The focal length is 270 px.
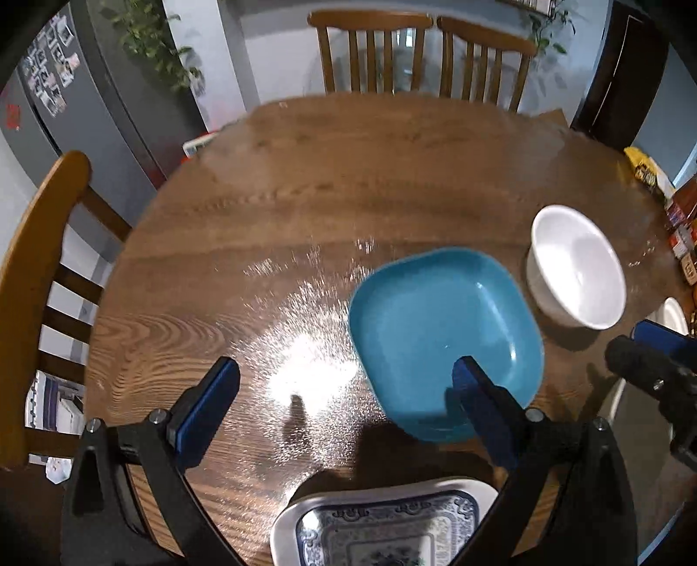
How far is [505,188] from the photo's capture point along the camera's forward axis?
25.8cm

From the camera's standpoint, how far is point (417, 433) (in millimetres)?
135

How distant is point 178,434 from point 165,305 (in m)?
0.190

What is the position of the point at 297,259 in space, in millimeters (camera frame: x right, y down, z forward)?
(-45, -21, 222)

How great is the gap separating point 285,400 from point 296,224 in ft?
0.505

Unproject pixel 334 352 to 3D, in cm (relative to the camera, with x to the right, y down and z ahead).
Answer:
(-1.1, 4.8, 18.5)

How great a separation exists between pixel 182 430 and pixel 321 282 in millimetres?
158

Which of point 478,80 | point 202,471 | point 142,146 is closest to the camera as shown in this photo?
point 202,471

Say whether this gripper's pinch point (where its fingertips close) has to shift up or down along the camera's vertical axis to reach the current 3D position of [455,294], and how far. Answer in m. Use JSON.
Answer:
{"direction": "up", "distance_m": 0.028}

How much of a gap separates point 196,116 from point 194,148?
0.304m

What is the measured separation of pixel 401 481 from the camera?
0.140 m

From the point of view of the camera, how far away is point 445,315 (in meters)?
0.189

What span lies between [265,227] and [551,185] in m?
0.359

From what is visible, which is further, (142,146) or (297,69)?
(297,69)

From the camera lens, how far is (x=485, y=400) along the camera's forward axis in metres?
0.081

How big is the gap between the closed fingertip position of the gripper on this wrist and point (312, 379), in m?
0.060

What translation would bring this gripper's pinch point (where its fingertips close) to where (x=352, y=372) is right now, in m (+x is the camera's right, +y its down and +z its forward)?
(0.002, 0.026, 0.047)

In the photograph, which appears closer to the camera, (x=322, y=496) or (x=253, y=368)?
(x=322, y=496)

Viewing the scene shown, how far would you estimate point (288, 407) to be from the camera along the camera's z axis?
16.6 centimetres

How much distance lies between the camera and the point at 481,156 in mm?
286

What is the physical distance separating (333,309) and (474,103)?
452 mm

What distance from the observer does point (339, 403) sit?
0.548ft

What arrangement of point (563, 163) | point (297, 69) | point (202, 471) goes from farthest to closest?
point (297, 69)
point (563, 163)
point (202, 471)

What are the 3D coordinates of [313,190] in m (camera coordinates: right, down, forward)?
(-0.038, -0.096, 0.259)

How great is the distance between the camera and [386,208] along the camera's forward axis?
0.802 feet

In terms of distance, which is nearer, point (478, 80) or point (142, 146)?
point (142, 146)

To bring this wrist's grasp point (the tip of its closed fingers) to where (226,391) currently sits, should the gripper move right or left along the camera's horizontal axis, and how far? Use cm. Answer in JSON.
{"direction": "left", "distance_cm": 5.1}
